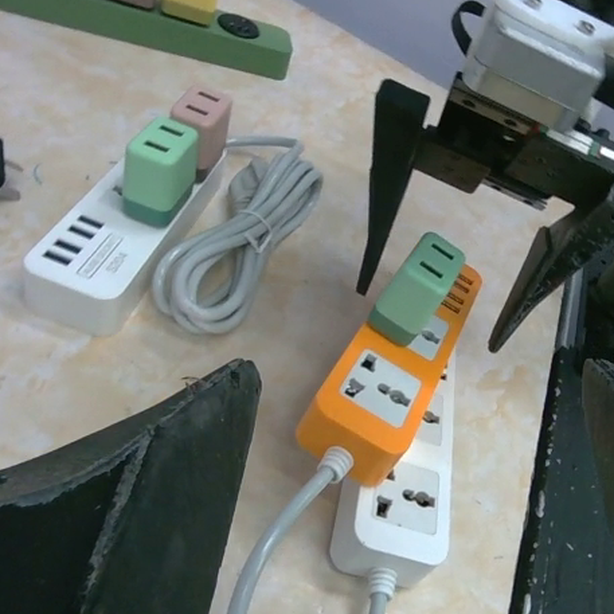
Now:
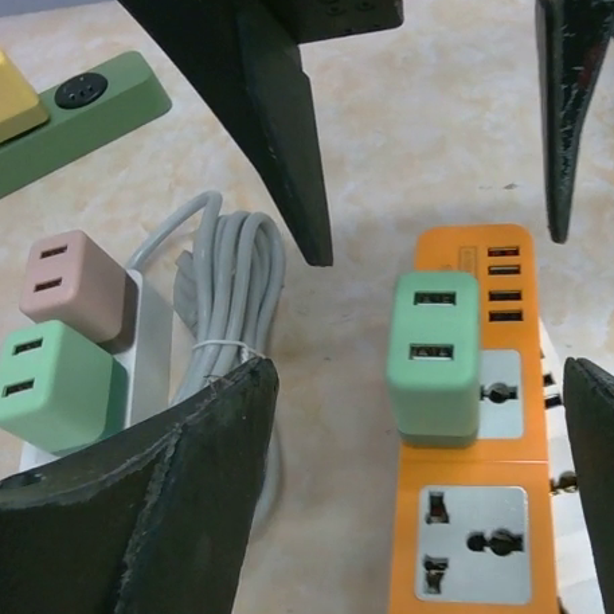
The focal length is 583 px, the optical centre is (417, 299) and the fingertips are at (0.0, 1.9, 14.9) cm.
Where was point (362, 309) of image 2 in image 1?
[342, 269]
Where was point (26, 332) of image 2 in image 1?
[171, 123]
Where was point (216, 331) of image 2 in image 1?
[262, 212]
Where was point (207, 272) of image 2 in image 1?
[275, 179]
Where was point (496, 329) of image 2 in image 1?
[443, 309]
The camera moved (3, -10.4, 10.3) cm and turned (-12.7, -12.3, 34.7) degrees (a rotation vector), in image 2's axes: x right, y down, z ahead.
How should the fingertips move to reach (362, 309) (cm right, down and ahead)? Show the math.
Match in image 1: (342, 269)
Lens distortion: small
With the camera's turn undone = (342, 269) rotated by (12.7, 12.3, -34.7) degrees = (418, 157)
Shift in y = 157 - 309 = -152 px
Pixels from centre = 157 - 299 = -142 px
Depth = (focal length * move down - pixels from centre * move ahead) / shift = (583 * (-10.4) - (-142) * 10.3) / (-152) = (-6063.2 - (-1462.6)) / (-152) = -4600.6 / (-152) = 30.3 cm
Right of the camera = (x - centre x) * depth / focal length = (362 - 417) * 30.3 / 583 = -2.9 cm
Down from the camera = (y - centre y) * depth / focal length = (309 - 299) * 30.3 / 583 = 0.5 cm
From the fingertips = (right, down, depth) - fingertips = (-2.9, 0.5, 30.3) - (0.0, 1.9, 14.9) = (-2.9, -1.4, 15.4) cm
Between the fingers? no
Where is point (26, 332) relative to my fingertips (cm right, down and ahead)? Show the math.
Match in image 1: (171, 123)
Lens distortion: small
With the camera's turn undone = (171, 123) rotated by (12.7, 12.3, -34.7) degrees = (200, 138)
Shift in y = 138 - 332 = -194 px
Pixels from centre = 138 - 299 = -161 px
Depth = (focal length * move down - pixels from centre * move ahead) / shift = (583 * (-10.4) - (-161) * 10.3) / (-194) = (-6063.2 - (-1658.3)) / (-194) = -4404.9 / (-194) = 22.7 cm
Right of the camera ~ -15.5 cm
Down from the camera ~ 1.3 cm
From the fingertips = (right, down, depth) - fingertips = (-15.5, 1.3, 22.7) - (0.0, 1.9, 14.9) = (-15.5, -0.6, 7.8) cm
Between the fingers? no
